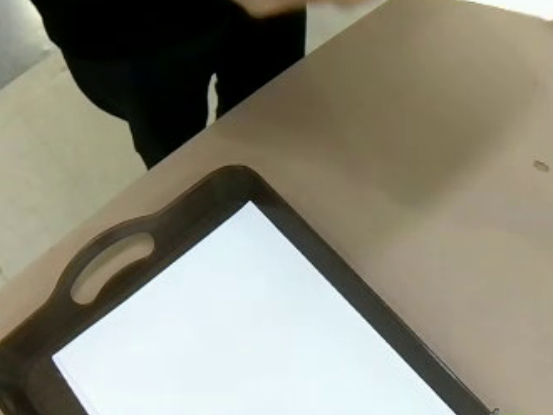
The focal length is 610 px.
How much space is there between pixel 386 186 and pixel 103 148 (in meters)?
1.233

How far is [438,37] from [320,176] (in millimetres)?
212

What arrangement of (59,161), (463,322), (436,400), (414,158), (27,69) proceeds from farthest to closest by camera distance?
(27,69) → (59,161) → (414,158) → (463,322) → (436,400)

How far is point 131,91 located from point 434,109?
0.399m

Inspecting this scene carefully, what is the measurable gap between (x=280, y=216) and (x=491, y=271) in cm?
19.0

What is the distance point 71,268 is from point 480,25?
19.03 inches

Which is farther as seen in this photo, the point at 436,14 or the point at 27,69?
the point at 27,69

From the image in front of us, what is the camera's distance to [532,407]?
1.480ft

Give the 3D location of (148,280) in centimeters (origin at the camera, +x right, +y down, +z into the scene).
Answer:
(-10.8, 6.0, 49.9)

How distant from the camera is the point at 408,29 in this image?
614 millimetres

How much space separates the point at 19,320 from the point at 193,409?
0.573ft

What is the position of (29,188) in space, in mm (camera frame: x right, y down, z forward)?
(-680, -60, 1573)

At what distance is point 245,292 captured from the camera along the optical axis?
19.42 inches

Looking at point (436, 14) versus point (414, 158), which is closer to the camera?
point (414, 158)

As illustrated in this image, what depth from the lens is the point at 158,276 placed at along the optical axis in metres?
0.500

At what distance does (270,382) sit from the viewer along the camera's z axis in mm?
462

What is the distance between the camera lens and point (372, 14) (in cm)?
62.4

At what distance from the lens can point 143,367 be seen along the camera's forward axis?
1.537ft

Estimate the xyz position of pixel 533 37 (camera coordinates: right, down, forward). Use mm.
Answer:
(282, -191, 610)

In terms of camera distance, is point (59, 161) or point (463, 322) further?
point (59, 161)

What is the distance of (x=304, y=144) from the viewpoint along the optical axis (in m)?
0.556

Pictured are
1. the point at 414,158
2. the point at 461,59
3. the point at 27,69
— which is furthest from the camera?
the point at 27,69

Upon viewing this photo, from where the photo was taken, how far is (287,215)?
0.504 metres
